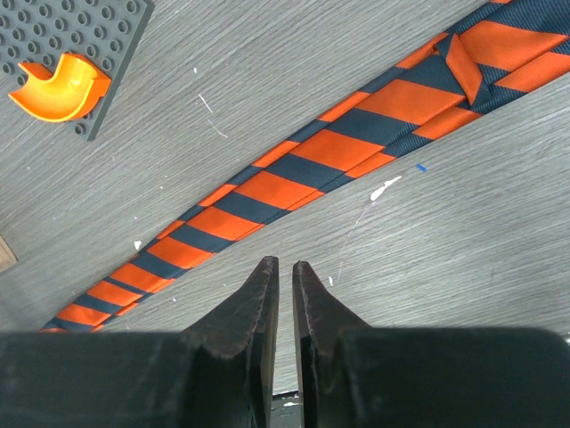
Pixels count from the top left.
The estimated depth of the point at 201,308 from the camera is 37 cm.
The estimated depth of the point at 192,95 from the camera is 30 cm.
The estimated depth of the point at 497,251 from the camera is 27 cm.
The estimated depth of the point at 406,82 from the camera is 24 cm.
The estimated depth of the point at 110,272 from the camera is 39 cm.
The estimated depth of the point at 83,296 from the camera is 40 cm.
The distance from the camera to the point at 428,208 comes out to 27 cm.
